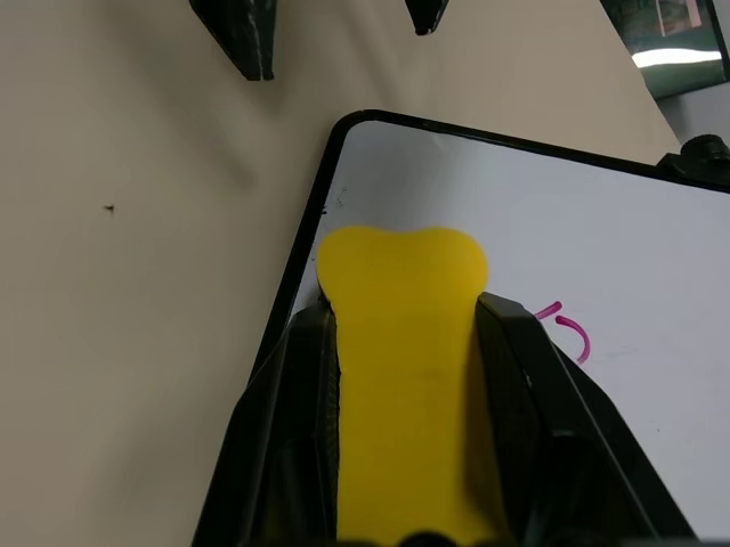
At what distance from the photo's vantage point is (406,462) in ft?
0.27

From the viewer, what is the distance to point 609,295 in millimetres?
112

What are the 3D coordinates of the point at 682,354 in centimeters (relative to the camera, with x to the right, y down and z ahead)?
(7.7, 2.0, 10.6)

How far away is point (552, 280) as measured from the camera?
113 millimetres

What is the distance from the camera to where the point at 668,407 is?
0.331 feet

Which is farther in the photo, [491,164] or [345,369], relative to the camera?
[491,164]

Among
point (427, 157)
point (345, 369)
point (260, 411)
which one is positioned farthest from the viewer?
point (427, 157)

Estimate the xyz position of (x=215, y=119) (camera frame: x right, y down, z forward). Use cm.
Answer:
(-3.8, -4.1, 11.8)

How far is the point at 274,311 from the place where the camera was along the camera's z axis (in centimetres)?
10.9

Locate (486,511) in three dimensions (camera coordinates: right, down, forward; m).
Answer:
(0.023, 0.043, 0.080)

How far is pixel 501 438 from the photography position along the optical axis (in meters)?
0.08

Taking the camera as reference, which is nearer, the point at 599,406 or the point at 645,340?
the point at 599,406

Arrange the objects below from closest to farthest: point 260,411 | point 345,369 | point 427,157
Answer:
1. point 260,411
2. point 345,369
3. point 427,157

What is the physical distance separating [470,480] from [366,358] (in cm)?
3.0

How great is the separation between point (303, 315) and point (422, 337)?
0.082 feet

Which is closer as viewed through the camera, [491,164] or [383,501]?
[383,501]

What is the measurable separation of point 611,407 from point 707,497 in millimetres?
51

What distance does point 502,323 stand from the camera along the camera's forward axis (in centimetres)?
8.3

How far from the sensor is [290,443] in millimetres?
62

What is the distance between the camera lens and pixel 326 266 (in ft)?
0.33

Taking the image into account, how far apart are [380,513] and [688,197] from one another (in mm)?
119

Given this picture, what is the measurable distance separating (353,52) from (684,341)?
5.30 inches

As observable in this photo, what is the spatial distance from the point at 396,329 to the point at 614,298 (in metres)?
0.06
